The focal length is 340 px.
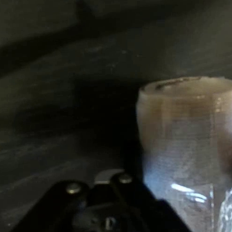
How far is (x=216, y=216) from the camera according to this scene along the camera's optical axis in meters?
0.156

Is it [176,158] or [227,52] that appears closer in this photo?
[176,158]

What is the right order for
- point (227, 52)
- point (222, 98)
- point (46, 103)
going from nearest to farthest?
point (222, 98)
point (46, 103)
point (227, 52)

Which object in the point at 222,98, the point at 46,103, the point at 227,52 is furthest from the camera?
the point at 227,52

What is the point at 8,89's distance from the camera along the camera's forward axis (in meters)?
0.160

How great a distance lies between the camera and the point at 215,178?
15.2 centimetres

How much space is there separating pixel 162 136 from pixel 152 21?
62 millimetres

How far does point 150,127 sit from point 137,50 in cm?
4.3

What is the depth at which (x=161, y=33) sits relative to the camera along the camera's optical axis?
0.587ft

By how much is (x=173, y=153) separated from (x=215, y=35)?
78mm

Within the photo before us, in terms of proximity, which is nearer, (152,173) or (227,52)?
(152,173)

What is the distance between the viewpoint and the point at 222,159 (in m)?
0.151

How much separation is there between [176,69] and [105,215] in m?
0.098

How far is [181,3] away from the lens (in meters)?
0.179

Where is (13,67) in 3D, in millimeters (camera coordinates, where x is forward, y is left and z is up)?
(159, 47, 22)

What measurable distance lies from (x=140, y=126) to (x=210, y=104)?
35 mm

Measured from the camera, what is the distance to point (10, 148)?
16.5 centimetres

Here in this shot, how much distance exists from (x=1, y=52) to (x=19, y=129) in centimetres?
3.6

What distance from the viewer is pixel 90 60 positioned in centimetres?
17.0

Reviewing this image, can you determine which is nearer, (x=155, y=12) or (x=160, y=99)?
(x=160, y=99)

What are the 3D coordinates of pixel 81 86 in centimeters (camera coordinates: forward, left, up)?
(17.1, 1.7, 1.5)

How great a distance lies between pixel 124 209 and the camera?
10.7cm

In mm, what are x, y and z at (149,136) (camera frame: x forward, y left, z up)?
(160, -16, -10)
